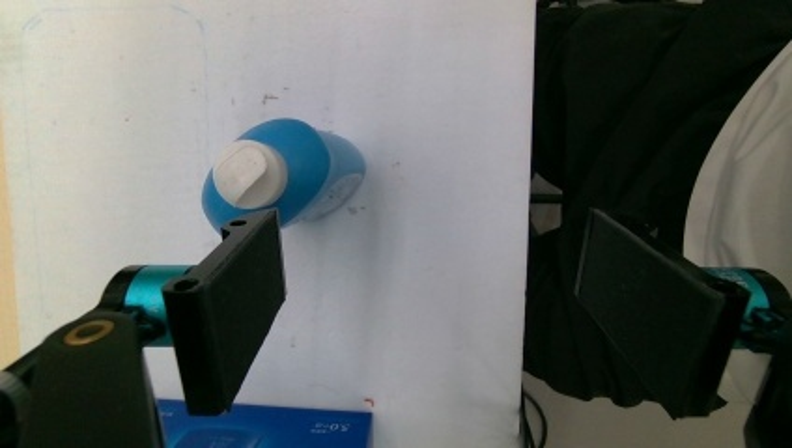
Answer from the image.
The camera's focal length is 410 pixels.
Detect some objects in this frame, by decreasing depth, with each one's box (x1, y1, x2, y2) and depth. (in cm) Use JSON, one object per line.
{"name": "black cloth", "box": [523, 0, 792, 407], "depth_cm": 38.0}
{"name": "blue bottle", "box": [202, 119, 366, 230], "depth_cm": 21.3}

